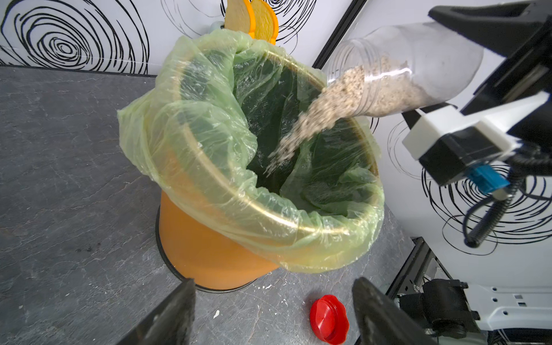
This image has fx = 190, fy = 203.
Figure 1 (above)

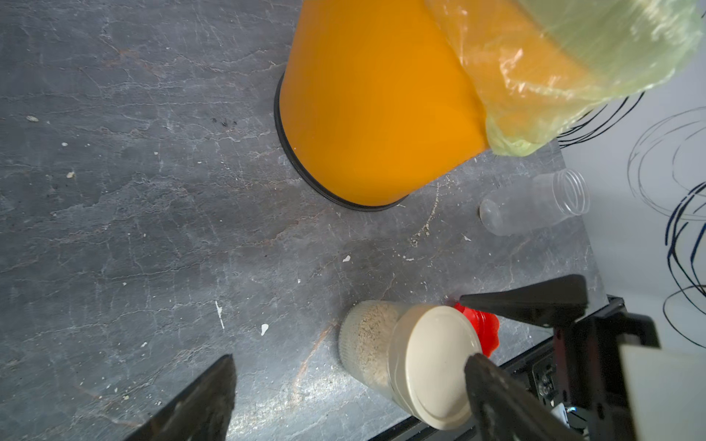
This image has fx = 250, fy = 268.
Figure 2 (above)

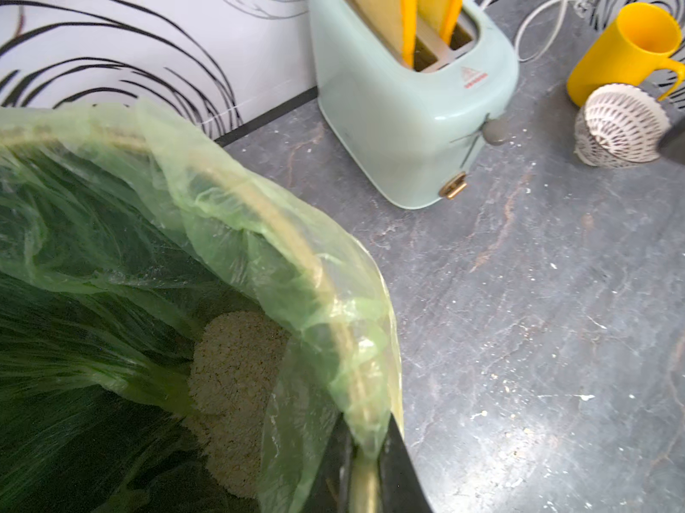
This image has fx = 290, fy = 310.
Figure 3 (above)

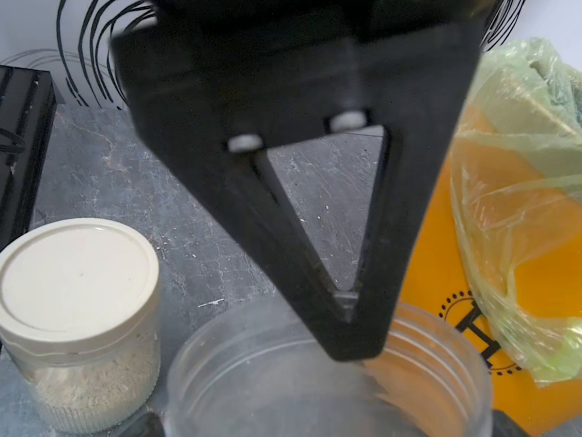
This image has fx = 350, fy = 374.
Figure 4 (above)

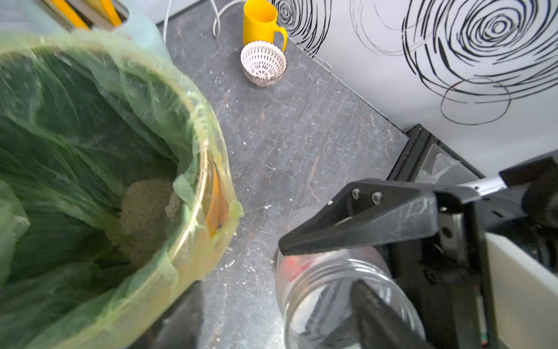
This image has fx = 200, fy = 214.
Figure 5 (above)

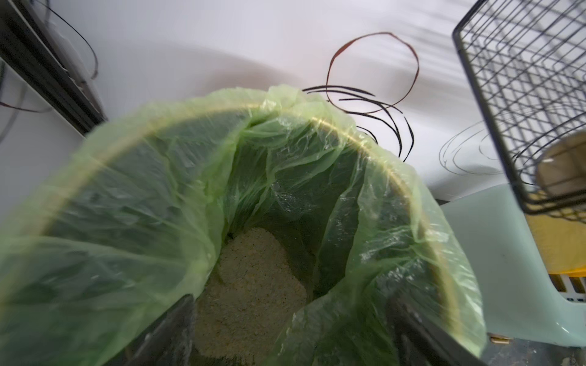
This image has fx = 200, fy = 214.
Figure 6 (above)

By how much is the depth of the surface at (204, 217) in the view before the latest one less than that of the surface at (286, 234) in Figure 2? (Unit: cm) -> 13.6 centimeters
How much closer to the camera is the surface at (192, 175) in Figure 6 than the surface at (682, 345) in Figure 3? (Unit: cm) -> 20.0 centimeters
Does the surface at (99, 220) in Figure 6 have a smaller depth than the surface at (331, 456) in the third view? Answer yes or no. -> no
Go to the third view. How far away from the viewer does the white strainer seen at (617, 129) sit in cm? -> 38.6 centimeters
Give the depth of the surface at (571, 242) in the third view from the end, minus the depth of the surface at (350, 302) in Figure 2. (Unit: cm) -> -12.6 centimeters
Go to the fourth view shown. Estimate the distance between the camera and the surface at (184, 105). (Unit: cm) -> 6.3 centimeters
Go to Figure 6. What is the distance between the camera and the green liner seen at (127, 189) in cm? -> 10.9 centimeters
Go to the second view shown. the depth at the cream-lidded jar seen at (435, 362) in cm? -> 18.1 centimeters
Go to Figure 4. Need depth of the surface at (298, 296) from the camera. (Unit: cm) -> 8.8 centimeters
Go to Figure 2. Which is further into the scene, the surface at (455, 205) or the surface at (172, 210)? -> the surface at (455, 205)
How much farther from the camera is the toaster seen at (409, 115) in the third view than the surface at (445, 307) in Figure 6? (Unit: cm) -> 12.7 centimeters
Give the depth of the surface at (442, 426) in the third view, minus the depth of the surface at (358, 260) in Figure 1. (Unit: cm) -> -17.7 centimeters
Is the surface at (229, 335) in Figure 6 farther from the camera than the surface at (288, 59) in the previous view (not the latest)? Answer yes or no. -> no
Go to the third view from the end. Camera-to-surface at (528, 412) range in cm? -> 24.2 centimeters
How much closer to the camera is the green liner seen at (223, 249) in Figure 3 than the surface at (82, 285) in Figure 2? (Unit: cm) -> 8.7 centimeters
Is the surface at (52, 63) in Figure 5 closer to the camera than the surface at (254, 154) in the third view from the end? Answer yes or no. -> no
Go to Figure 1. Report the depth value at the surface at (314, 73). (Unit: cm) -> 26.4 centimeters
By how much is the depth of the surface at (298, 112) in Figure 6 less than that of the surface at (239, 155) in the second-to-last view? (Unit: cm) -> 30.6 centimeters
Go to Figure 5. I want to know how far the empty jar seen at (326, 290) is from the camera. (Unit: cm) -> 9.6 centimeters
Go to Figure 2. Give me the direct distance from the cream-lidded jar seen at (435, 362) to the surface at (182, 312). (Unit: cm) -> 22.2 centimeters
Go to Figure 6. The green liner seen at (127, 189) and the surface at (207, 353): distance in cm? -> 25.9 centimeters
